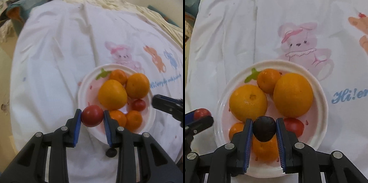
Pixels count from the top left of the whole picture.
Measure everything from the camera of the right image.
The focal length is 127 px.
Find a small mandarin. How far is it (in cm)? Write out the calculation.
Location: (268, 80)
Endpoints: (262, 90), (272, 69)
Size in pixels = sqrt((272 - 262)**2 + (90 - 69)**2) = 23 px
True size ~ 3.9 cm
Depth = focal length * true size / size in pixels = 127 * 3.9 / 23 = 21.5 cm
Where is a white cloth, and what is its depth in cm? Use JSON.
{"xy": [362, 128], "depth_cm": 12.7}
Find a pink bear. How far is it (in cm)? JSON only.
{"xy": [300, 44], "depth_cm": 22.6}
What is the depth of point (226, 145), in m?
0.077
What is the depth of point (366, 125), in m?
0.125
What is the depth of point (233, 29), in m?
0.329
